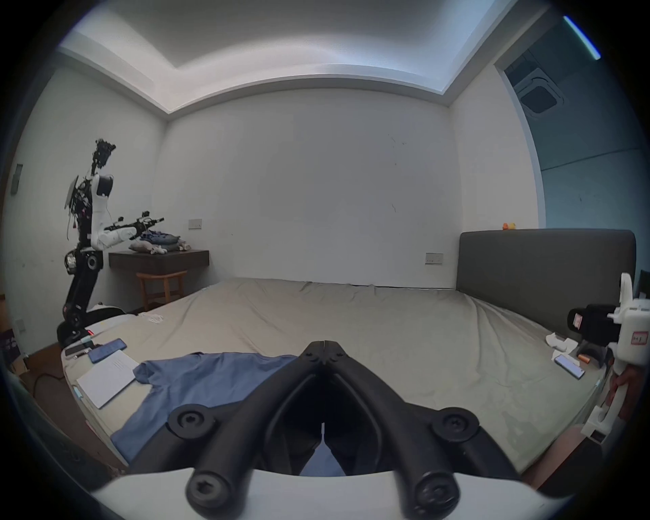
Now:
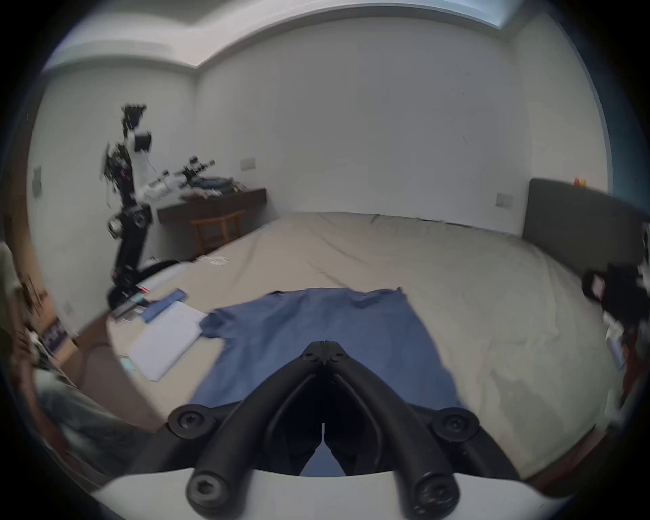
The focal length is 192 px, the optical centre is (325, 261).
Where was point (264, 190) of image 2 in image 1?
[207, 252]
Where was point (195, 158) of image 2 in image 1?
[147, 213]
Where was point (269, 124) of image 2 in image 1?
[218, 188]
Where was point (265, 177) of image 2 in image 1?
[209, 239]
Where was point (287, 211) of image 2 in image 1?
[227, 275]
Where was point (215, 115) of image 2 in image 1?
[173, 170]
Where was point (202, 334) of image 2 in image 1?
[135, 379]
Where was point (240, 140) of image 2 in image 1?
[191, 200]
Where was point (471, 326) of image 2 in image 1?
hidden
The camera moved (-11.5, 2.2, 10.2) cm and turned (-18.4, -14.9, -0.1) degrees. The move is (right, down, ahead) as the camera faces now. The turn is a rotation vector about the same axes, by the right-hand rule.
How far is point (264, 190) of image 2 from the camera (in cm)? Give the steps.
Match in image 1: (207, 252)
Lens distortion: too large to triangulate
Depth by eye ≈ 158.6 cm
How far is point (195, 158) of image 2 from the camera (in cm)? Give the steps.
Match in image 1: (147, 213)
Lens distortion: too large to triangulate
Depth by eye ≈ 99.8 cm
